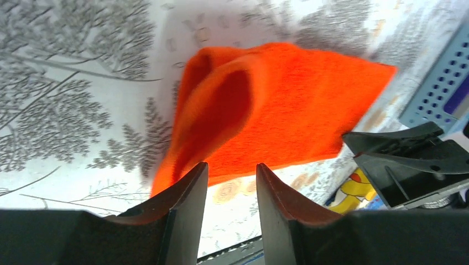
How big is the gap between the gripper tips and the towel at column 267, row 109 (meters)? ~0.058 m
